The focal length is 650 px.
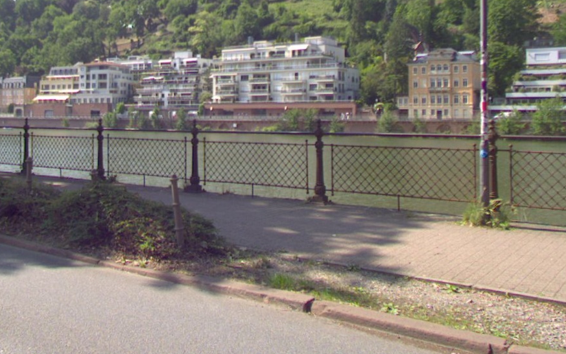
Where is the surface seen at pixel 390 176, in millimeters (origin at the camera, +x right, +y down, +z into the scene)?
(1526, -34, 10090)

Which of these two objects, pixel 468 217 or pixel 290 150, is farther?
pixel 290 150

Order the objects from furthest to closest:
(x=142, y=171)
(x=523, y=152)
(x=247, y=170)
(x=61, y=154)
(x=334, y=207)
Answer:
(x=61, y=154) > (x=142, y=171) > (x=247, y=170) > (x=334, y=207) > (x=523, y=152)

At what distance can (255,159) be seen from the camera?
11.2m

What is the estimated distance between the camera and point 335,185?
10461 mm

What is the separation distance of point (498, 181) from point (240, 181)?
160 inches

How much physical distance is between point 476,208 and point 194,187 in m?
4.83

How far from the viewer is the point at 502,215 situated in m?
9.16

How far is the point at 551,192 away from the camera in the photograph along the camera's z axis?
9.04 meters

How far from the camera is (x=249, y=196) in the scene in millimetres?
11656

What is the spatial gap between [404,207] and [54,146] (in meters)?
7.73

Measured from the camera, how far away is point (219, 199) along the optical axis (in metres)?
11.1

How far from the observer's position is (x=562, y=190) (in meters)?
9.02

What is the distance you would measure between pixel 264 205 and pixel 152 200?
6.34 feet

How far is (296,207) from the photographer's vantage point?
10.3m

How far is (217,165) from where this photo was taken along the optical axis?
11.6 meters

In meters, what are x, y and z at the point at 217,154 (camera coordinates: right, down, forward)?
(-1.17, -0.37, 11.54)

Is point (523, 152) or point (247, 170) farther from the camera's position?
point (247, 170)

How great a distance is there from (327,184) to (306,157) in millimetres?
546

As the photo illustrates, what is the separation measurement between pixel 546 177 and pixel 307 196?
3.51m

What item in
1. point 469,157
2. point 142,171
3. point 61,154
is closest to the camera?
point 469,157

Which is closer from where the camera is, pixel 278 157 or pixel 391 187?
pixel 391 187

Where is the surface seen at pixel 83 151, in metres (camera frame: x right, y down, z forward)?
(-4.16, -0.48, 13.18)
